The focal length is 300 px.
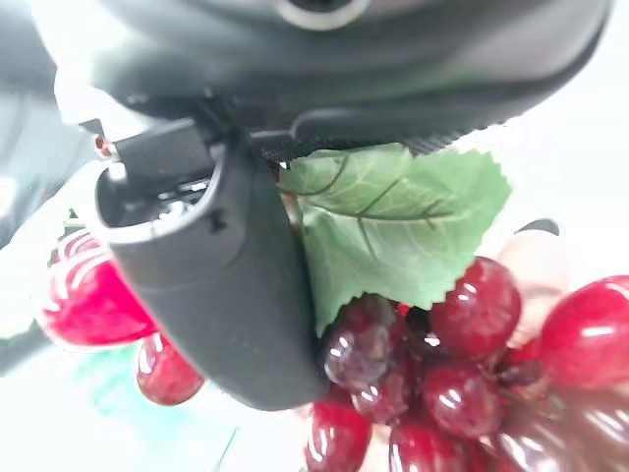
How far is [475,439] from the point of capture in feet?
0.270

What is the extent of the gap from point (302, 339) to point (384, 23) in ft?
0.210

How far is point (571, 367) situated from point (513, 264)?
1.19 inches

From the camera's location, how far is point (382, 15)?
36 mm

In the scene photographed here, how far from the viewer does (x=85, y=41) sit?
0.038 metres

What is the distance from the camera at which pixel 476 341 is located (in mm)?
80

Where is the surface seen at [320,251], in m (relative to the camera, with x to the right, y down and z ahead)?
(0.002, 0.001, 0.070)

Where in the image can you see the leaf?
(393,225)

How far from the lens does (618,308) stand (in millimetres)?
73

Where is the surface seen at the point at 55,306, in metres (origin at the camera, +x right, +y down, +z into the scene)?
(-0.066, 0.016, 0.076)

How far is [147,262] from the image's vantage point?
5.1 centimetres

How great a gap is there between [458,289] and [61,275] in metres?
0.104

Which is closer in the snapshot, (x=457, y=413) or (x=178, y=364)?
(x=457, y=413)

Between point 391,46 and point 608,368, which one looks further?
point 608,368

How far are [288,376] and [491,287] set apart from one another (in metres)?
0.058

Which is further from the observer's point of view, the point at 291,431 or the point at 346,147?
the point at 291,431

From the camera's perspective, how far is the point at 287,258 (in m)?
0.065

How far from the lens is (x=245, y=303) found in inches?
2.40
